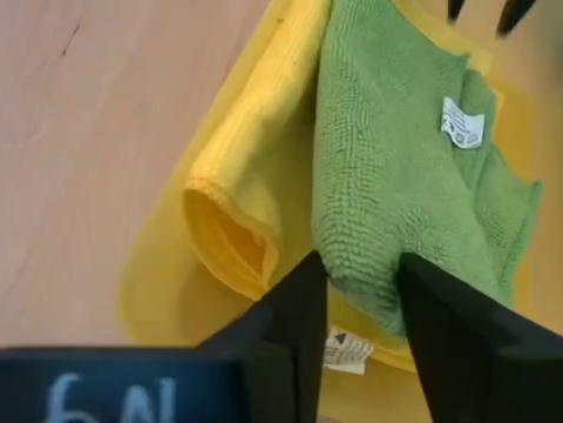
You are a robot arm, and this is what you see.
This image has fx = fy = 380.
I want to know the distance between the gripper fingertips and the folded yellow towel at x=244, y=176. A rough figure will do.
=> 4 centimetres
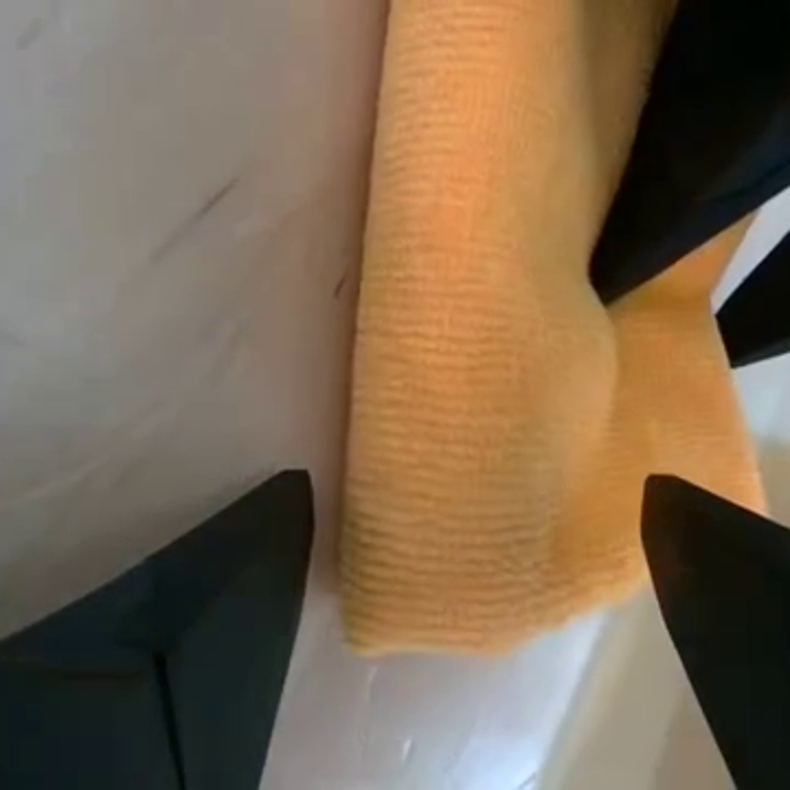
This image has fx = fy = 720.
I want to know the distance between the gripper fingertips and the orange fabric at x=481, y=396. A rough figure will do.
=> 2 centimetres
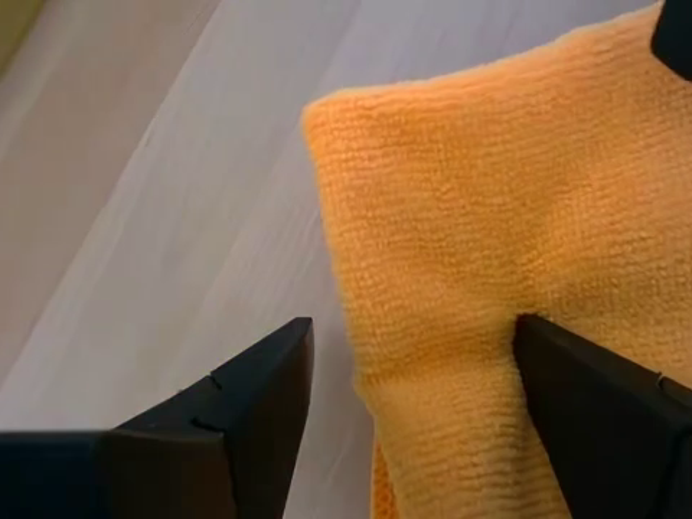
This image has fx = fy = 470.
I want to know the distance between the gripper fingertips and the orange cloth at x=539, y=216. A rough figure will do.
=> 4 centimetres
